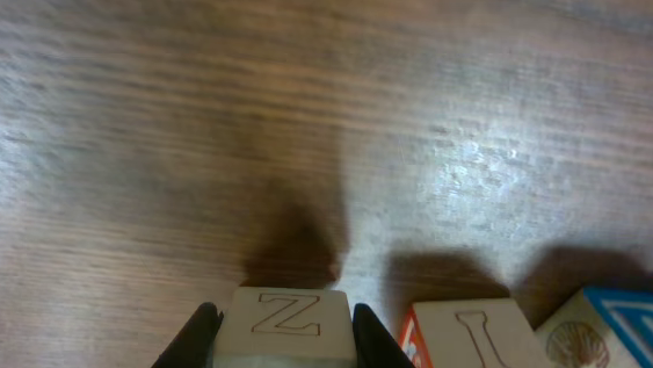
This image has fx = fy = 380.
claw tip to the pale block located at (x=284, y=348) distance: 16 millimetres.
